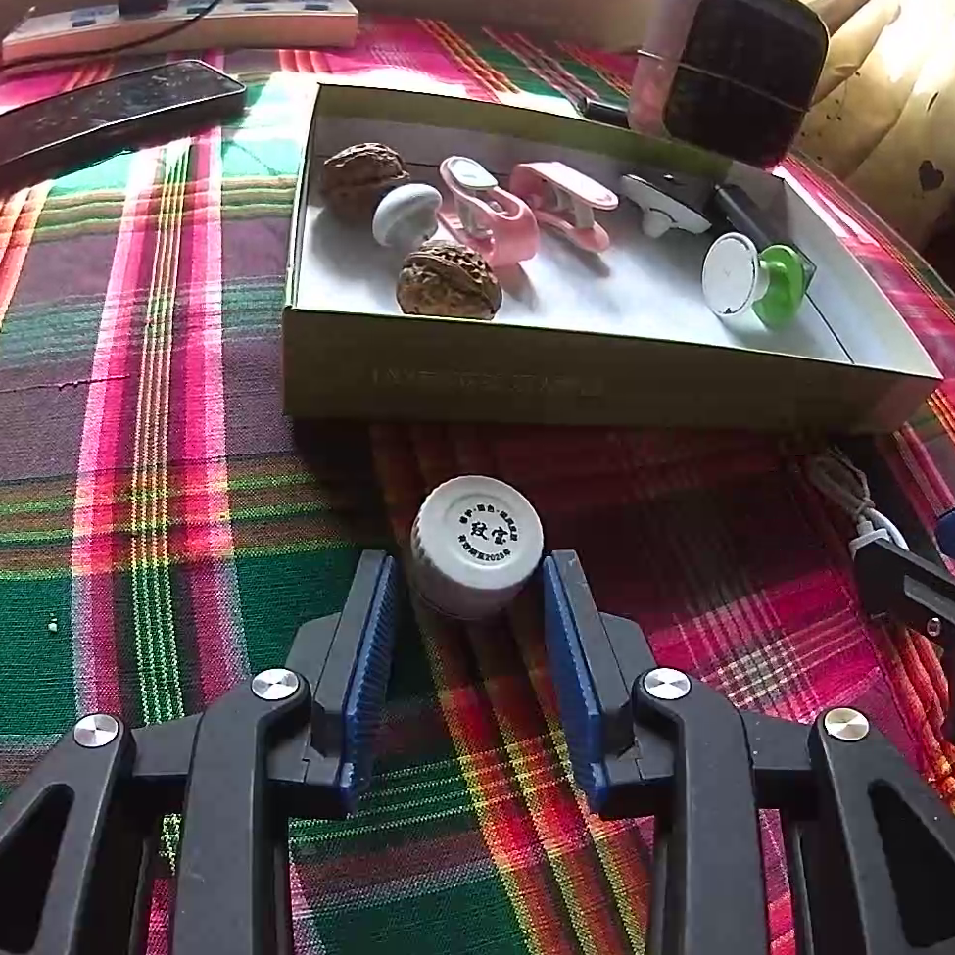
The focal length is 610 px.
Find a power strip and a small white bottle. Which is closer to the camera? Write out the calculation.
Power strip: at (246, 27), depth ≈ 32.4 cm
Small white bottle: at (477, 548), depth ≈ 11.9 cm
Compare the depths: 11.9 < 32.4
Closer: small white bottle
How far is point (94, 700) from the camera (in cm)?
9.5
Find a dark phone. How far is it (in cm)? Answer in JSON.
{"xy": [85, 119], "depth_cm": 21.3}
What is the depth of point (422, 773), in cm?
10.4
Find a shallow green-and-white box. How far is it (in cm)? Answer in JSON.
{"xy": [565, 384], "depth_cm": 15.4}
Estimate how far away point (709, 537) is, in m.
0.157
